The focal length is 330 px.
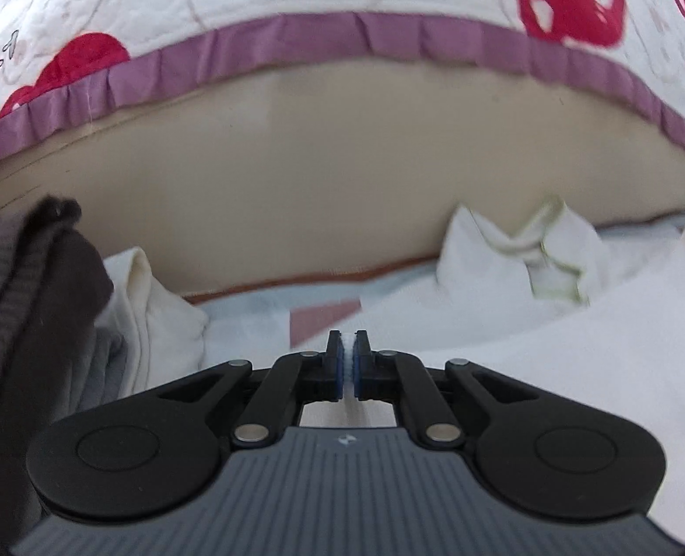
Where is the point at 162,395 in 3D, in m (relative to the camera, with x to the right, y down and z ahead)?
(-0.047, 0.031, 0.072)

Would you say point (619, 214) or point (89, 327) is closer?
point (89, 327)

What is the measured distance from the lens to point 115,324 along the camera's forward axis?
21.1 cm

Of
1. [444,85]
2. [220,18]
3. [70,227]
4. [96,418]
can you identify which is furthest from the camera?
[444,85]

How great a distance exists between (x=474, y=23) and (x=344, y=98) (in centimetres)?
14.4

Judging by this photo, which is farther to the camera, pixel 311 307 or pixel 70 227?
pixel 311 307

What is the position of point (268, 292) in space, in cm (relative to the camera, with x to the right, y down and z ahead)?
(-8.0, 1.6, 35.0)

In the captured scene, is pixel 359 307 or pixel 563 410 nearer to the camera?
pixel 563 410

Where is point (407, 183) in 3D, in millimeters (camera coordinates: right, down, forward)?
(64, -94, 313)

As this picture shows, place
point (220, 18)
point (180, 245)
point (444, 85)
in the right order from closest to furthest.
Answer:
1. point (220, 18)
2. point (444, 85)
3. point (180, 245)

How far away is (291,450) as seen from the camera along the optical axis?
2.21 inches

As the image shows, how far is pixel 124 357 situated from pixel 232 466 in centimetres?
21.8

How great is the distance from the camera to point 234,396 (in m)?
0.080

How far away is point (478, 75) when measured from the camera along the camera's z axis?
0.249 meters

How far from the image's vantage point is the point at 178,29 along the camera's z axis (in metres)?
0.192

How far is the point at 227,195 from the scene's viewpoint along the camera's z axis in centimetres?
30.1

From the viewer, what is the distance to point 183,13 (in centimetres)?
18.4

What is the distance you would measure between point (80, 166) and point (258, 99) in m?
0.213

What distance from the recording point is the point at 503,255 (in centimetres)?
33.5

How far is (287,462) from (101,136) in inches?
13.77

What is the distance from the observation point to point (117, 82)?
208 millimetres

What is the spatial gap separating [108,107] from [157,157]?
0.255 ft

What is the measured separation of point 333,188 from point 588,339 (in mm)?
277
